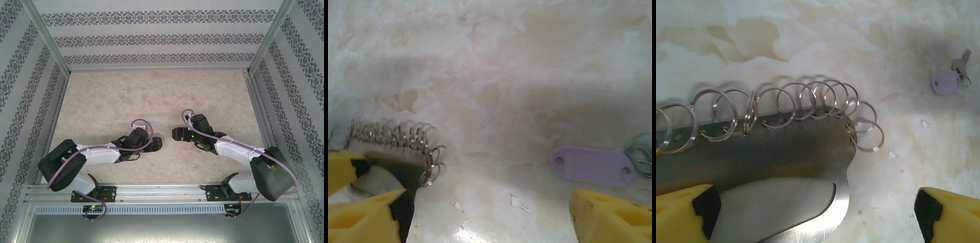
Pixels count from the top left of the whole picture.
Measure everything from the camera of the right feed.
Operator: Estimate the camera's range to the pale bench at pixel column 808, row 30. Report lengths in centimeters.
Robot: 13.1 cm.
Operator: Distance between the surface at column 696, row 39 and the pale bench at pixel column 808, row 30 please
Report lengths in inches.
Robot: It's about 2.6 in.
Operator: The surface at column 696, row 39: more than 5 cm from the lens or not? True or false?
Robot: true
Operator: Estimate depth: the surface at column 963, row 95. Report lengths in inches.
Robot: Its depth is about 8.5 in.
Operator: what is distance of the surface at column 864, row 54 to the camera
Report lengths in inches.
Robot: Maybe 6.0 in.
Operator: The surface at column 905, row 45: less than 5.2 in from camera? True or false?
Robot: false
